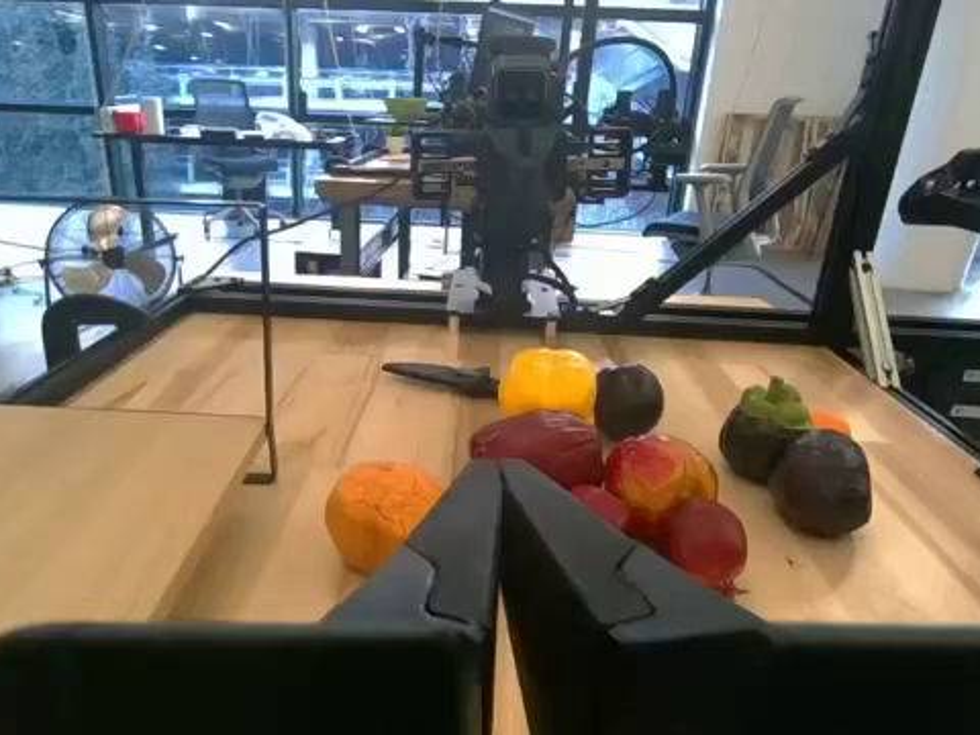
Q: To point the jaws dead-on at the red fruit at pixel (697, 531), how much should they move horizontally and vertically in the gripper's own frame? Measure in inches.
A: 4.7 in right / 5.5 in down
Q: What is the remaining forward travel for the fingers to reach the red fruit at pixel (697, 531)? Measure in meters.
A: Around 0.199 m
